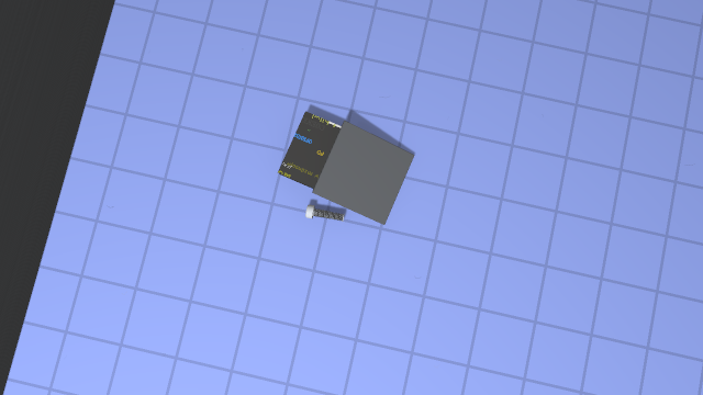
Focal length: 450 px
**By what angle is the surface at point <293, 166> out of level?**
0°

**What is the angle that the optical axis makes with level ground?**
85°

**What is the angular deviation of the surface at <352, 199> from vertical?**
76°

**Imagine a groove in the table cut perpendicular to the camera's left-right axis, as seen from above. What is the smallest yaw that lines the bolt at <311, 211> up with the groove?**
79°

